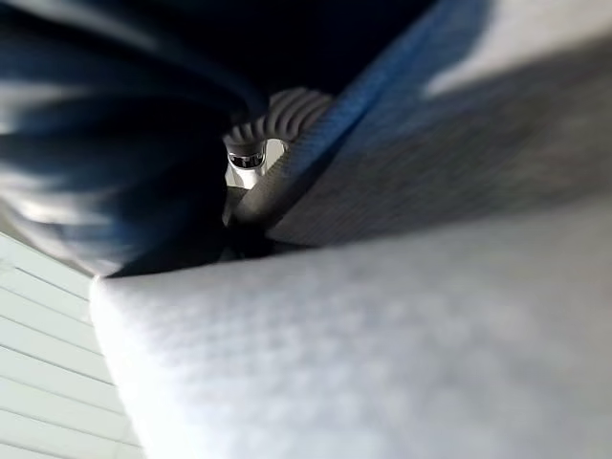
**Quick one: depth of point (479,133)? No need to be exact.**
0.06 meters

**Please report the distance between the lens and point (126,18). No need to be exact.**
0.04 meters

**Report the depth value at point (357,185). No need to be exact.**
0.07 meters

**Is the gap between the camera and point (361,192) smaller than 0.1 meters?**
yep

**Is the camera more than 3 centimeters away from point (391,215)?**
yep

